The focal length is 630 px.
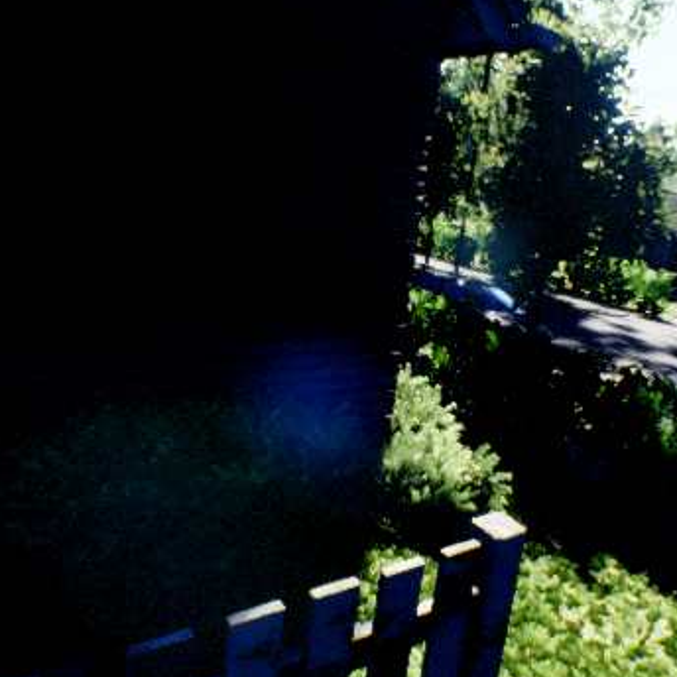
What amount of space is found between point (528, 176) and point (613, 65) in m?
2.57

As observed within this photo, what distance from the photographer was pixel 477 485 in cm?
528

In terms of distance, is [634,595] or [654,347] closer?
[634,595]

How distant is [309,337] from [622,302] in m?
22.3

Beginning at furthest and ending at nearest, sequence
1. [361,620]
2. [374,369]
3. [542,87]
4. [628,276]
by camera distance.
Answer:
[628,276] → [542,87] → [374,369] → [361,620]

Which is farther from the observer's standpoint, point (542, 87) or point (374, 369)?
point (542, 87)

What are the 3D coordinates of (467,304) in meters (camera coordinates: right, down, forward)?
(2.99, -0.80, 14.11)

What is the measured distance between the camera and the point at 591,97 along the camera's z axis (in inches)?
437

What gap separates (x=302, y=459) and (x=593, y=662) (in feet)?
7.63

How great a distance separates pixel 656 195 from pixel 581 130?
244 cm

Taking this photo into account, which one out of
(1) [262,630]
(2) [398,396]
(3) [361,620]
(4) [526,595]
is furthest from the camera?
(2) [398,396]

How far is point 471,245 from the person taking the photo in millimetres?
31941

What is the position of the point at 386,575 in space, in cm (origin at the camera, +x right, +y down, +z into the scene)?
(13, 61, 165)

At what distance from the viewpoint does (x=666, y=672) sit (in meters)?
4.20

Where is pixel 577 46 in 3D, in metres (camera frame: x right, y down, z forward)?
(3.98, -4.85, 9.92)

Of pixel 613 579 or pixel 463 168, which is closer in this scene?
pixel 613 579

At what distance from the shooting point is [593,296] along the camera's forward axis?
25.6m

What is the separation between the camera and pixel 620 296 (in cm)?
2418

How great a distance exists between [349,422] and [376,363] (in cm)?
76

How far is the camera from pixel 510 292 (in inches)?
990

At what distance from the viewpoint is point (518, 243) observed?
11722mm

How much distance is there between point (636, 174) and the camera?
10316 millimetres

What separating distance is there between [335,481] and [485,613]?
8.83 feet
